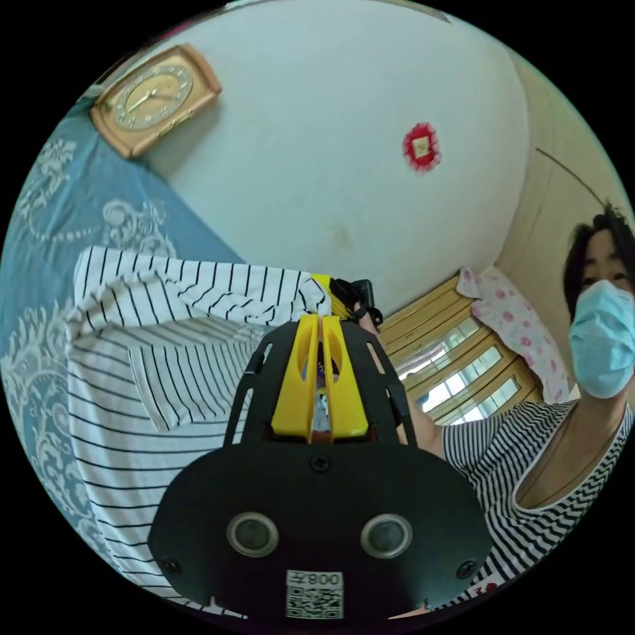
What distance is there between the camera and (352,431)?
0.202ft

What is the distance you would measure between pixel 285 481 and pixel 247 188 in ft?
2.97

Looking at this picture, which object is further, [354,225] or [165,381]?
[354,225]

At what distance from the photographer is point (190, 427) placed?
0.792 feet

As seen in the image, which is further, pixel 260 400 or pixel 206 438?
pixel 206 438

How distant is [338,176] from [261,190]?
36.2cm

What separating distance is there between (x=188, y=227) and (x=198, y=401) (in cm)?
61.3

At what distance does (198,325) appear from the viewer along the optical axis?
0.40 meters

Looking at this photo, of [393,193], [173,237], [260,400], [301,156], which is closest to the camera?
[260,400]

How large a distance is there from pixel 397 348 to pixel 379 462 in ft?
6.44

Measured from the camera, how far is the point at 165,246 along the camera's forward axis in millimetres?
382

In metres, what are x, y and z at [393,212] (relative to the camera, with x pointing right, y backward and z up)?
(0.441, -0.961, 0.672)

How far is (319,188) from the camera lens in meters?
0.73

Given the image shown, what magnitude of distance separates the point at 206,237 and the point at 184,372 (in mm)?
596

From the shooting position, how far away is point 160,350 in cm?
26.0

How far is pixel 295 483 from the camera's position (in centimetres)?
4.1

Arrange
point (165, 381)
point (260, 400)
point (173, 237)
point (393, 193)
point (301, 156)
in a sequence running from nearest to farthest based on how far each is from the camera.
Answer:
point (260, 400)
point (165, 381)
point (173, 237)
point (301, 156)
point (393, 193)

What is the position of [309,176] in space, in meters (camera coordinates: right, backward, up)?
(-0.048, -0.669, 0.650)

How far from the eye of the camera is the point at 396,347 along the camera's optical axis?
184.0 centimetres

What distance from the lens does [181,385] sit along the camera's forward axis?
0.893 feet

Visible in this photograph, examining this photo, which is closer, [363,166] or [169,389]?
[169,389]

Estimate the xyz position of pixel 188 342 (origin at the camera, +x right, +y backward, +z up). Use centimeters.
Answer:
(-28.7, -34.2, -4.1)

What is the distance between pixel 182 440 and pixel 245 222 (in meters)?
0.86
